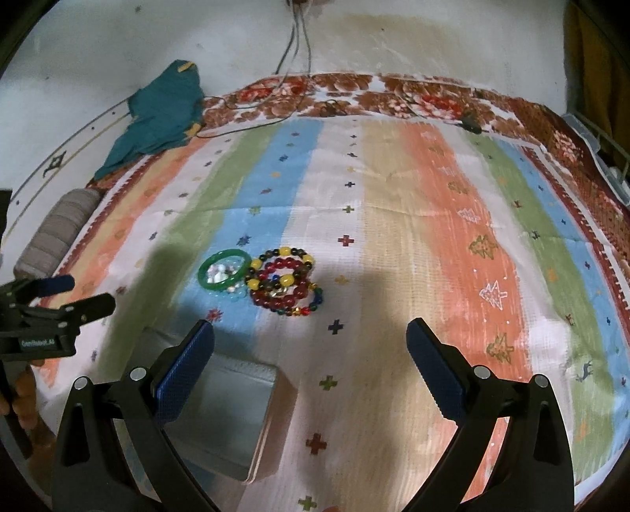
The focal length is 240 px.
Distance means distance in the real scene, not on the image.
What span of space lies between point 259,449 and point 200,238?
1.002 ft

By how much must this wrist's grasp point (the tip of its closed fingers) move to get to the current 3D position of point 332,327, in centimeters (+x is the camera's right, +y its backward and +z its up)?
(1.6, -10.2, -3.2)

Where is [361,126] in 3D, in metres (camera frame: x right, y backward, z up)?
(0.117, -0.539, 0.330)

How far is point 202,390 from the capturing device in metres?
0.138

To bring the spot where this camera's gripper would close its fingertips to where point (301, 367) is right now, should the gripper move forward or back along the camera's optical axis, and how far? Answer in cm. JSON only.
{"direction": "forward", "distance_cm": 8.1}

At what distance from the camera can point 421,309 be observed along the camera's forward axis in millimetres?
232

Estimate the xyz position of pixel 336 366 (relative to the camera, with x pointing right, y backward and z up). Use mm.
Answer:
(20, -205, -99)

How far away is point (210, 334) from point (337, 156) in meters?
0.419

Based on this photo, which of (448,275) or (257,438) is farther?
(448,275)

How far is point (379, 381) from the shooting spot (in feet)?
0.623

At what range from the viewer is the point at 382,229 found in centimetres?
30.4

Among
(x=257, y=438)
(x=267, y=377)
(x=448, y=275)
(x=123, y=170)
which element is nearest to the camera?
(x=257, y=438)

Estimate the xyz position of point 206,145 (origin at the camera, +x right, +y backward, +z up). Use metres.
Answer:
(-0.307, -0.584, 0.316)

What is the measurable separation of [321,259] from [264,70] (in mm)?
910

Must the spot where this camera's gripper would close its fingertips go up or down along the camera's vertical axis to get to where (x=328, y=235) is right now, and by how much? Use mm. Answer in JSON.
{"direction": "up", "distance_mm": 64}

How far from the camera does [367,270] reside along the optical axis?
26.9 cm

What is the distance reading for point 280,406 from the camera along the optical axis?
5.74 inches

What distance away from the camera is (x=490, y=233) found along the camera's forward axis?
281mm

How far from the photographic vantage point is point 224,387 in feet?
0.460

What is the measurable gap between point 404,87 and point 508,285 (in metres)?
0.733

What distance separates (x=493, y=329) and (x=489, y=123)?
69.3 cm

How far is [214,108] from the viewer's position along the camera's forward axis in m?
0.756

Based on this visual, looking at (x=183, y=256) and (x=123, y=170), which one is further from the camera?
(x=123, y=170)

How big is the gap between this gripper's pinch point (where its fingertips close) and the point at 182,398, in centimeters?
8.0

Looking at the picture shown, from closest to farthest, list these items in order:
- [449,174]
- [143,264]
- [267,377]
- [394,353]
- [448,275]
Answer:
[267,377] < [394,353] < [448,275] < [143,264] < [449,174]

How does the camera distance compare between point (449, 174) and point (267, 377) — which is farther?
point (449, 174)

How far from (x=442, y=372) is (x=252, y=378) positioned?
0.120 metres
